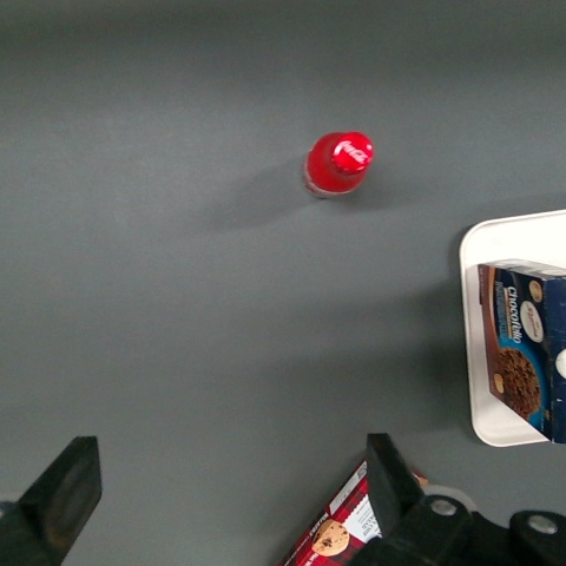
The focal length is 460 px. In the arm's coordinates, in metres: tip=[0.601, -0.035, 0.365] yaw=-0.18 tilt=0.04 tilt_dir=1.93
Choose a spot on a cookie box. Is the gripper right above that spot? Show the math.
Cookie box: at (543, 349)
Where the gripper would land: (255, 294)
Gap right in the image ≈ 0.245 m
Gap up in the image ≈ -0.030 m
Image right, in the arm's axes = (cos(yaw), sin(yaw)) = (cos(-0.18), sin(-0.18)) = (0.984, -0.179)
Image up, in the arm's axes = (-sin(yaw), cos(yaw)) = (0.179, 0.984)
Move = gap right × image right + gap up × image up = 0.245 × (0.984, -0.179) + (-0.030) × (0.179, 0.984) = (0.236, -0.073) m
New position = tip + move = (0.601, -0.035) + (0.236, -0.073) = (0.837, -0.108) m
Distance to move = √(0.236² + (-0.073)²) = 0.247 m
Lined up (within 0.02 m)? 0.247 ≥ 0.02, so no
